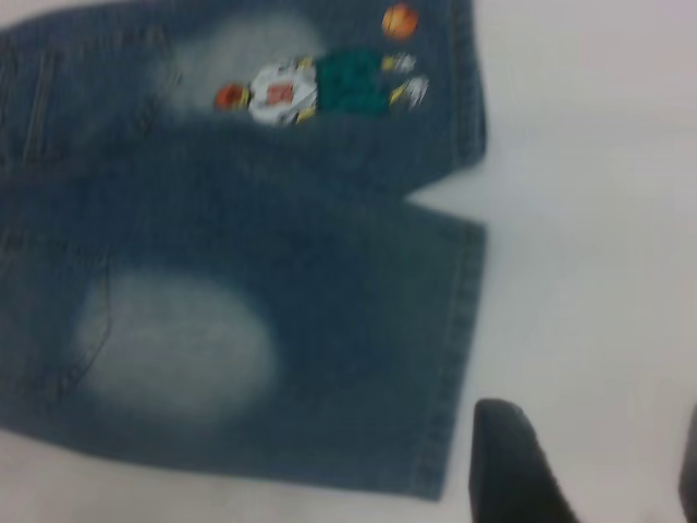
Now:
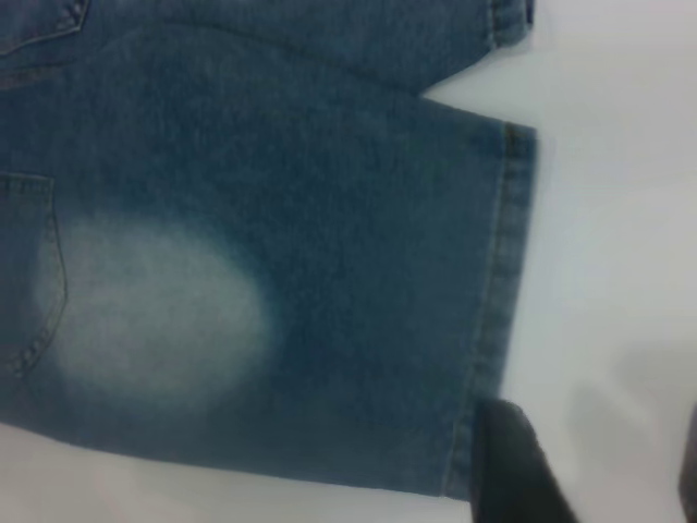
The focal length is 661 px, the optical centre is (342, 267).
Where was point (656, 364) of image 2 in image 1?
[572, 396]
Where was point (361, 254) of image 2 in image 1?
[351, 308]
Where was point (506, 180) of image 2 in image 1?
[464, 259]
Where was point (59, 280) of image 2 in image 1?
[104, 319]
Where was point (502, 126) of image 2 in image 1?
[462, 222]
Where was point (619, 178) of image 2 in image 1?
[545, 261]
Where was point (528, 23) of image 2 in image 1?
[481, 152]
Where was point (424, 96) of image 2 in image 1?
[407, 198]
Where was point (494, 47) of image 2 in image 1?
[457, 167]
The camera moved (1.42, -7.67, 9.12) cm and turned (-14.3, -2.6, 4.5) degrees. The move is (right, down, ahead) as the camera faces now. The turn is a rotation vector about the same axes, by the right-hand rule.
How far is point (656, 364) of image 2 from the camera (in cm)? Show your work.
Match in image 1: (572, 396)
Lens distortion: small
Without the rotation = (572, 396) rotated by (14.3, 2.6, -4.5) degrees = (606, 211)
Shift in y = 211 - 364 = -153 px
Pixels from centre = 211 - 267 = -56 px
Depth = (focal length × move down - pixels from centre × move ahead) / shift = (661 × (-7.67) - (-56) × 9.12) / (-153) = (-5069.87 - (-510.72)) / (-153) = -4559.15 / (-153) = 29.8 cm
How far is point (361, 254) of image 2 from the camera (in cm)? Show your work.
Match in image 1: (351, 308)
Lens distortion: small
Without the rotation = (351, 308) rotated by (14.3, 2.6, -4.5) degrees = (378, 140)
Shift in y = 140 - 254 = -114 px
Pixels from centre = 140 - 267 = -127 px
Depth = (focal length × move down - pixels from centre × move ahead) / shift = (661 × (-7.67) - (-127) × 9.12) / (-114) = (-5069.87 - (-1158.24)) / (-114) = -3911.63 / (-114) = 34.3 cm
